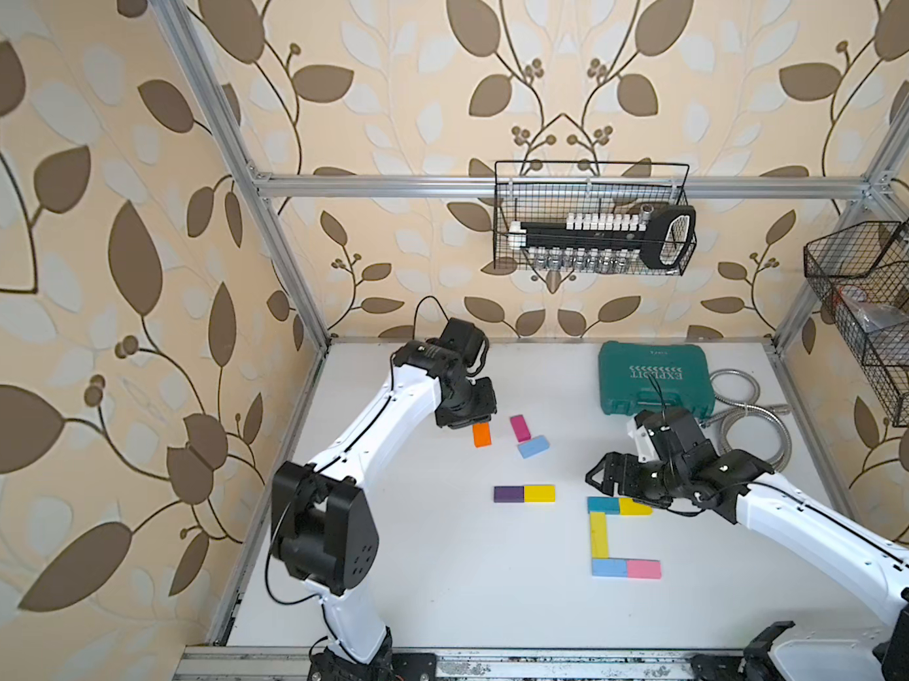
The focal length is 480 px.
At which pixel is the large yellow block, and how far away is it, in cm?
(541, 493), 94.6 cm
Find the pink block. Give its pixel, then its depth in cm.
(637, 568), 85.2 cm
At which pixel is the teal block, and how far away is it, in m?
(594, 505), 0.954 m
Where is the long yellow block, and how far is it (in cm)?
(600, 520), 91.9 cm
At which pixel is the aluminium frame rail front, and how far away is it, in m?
(217, 680), 0.764 m
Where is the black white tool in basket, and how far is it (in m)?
(664, 236), 0.852 m
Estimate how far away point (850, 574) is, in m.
0.467
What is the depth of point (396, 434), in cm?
54.0
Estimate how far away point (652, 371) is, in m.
1.095
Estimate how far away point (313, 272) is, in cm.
112.2
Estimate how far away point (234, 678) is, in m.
0.764
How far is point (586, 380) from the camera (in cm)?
113.4
